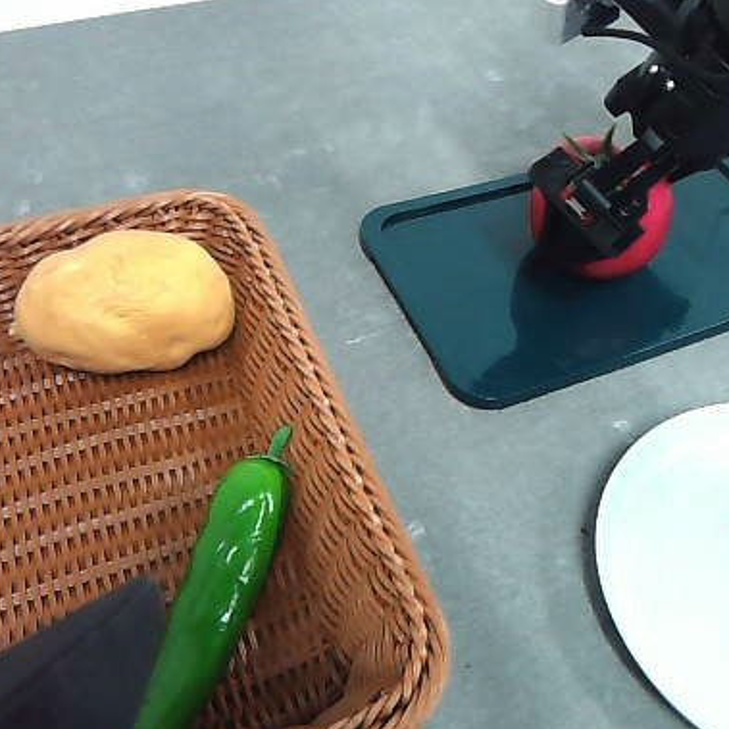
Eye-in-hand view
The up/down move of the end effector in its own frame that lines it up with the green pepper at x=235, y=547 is 11.0 cm down.
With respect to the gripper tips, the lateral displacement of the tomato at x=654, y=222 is 9.3 cm right.
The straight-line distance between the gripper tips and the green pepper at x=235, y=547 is 24.7 cm.
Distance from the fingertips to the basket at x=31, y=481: 33.7 cm.
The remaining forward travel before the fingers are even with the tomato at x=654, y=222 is 38.7 cm.
